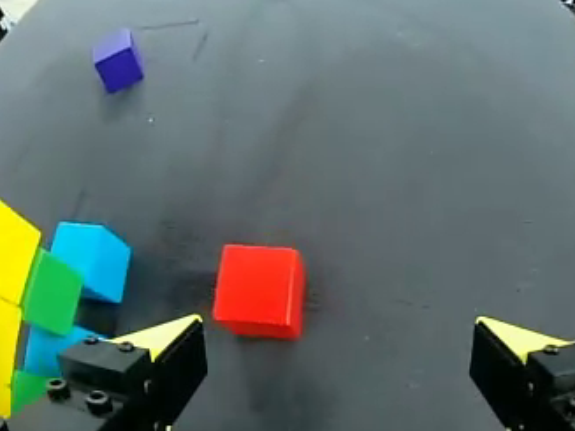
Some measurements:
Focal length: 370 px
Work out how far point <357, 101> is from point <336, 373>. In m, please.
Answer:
0.155 meters
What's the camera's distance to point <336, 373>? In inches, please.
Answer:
5.8 inches
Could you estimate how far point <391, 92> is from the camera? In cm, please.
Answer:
21.6 centimeters
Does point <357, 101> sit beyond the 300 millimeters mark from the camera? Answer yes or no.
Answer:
no
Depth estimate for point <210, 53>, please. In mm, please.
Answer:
253 millimeters
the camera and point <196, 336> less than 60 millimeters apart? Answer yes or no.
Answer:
no
